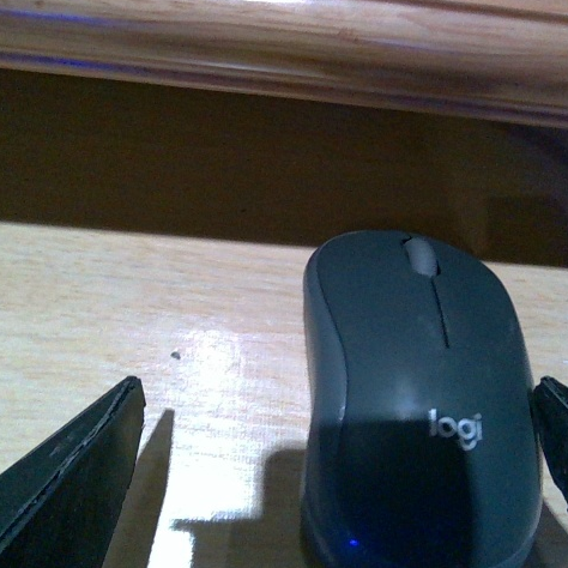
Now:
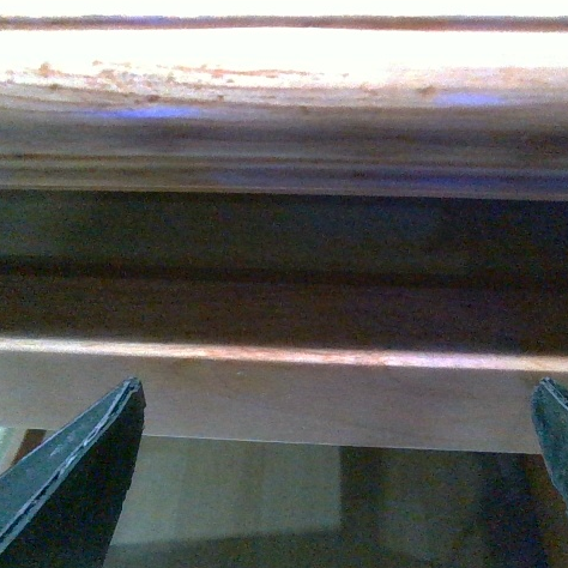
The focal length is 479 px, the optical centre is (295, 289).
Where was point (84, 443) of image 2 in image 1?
on the gripper
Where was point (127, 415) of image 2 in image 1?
on the gripper
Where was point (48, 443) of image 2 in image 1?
on the gripper
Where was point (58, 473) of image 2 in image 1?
on the gripper
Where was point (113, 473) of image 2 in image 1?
on the gripper
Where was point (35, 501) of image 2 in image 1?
on the gripper
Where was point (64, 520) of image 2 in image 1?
on the gripper
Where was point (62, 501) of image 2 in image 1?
on the gripper
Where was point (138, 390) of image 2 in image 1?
on the gripper
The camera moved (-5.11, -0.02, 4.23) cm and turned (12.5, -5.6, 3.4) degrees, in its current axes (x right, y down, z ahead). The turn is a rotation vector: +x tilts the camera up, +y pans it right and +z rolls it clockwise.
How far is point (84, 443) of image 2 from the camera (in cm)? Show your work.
In image 1: it moves with the camera, so can't triangulate
Estimated depth ≈ 7.7 cm
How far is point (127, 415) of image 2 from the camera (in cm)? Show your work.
In image 1: it moves with the camera, so can't triangulate
Estimated depth ≈ 9.1 cm
